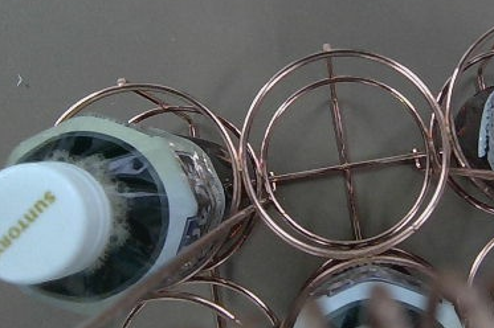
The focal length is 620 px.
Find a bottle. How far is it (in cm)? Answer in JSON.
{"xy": [97, 200], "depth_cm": 15.6}
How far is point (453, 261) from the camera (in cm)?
36.0
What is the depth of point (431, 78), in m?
0.373
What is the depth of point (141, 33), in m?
0.377
